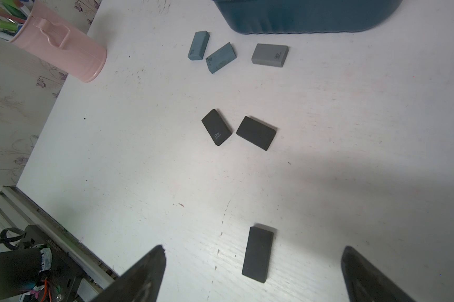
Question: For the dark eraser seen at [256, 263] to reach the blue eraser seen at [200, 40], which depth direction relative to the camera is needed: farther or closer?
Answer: Farther.

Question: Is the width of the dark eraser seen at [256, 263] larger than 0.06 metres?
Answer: No.

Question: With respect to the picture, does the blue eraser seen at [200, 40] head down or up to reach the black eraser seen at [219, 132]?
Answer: Down.

